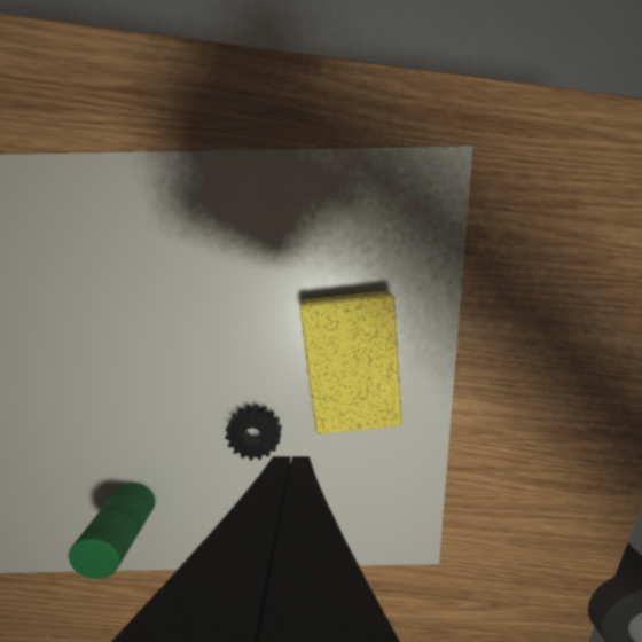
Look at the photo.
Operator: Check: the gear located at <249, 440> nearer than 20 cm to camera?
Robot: No
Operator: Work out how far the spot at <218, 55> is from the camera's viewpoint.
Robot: 24.7 cm
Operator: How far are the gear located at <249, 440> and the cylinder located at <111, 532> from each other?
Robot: 12.5 cm
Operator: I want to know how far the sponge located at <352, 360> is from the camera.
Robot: 27.2 cm
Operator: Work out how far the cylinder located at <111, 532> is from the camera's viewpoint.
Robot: 27.8 cm
